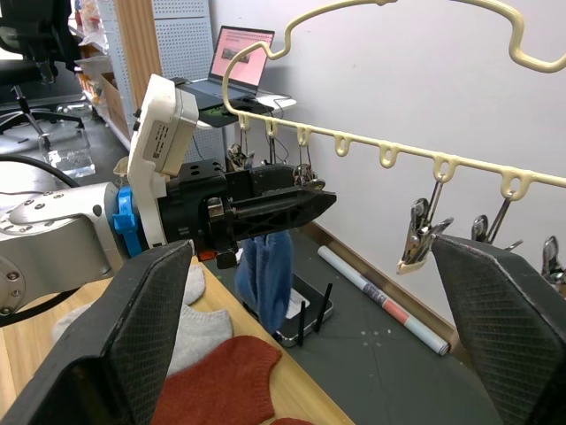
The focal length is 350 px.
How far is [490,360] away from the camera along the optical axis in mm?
76

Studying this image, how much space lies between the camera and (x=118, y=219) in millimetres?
204

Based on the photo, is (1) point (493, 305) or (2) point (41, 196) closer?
(1) point (493, 305)

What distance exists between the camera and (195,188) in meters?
0.211

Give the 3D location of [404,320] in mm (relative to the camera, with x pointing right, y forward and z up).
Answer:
(421, 1183, -380)

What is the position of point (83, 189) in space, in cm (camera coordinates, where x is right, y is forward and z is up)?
(-12.7, 21.7, 1.3)

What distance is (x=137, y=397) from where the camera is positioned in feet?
0.220

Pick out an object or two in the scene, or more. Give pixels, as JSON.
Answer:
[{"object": "blue sock", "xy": [270, 271]}]

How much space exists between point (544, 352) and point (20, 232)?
23.6 centimetres

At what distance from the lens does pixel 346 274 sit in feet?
4.473

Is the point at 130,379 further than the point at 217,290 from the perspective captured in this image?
No

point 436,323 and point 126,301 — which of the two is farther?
point 436,323

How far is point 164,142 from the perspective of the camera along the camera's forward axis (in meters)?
0.183

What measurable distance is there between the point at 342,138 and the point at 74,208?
172mm

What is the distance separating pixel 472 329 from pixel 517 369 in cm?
1.6

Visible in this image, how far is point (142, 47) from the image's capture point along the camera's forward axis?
46.9 centimetres

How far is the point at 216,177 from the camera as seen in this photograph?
21.5cm

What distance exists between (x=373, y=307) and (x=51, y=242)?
1202mm
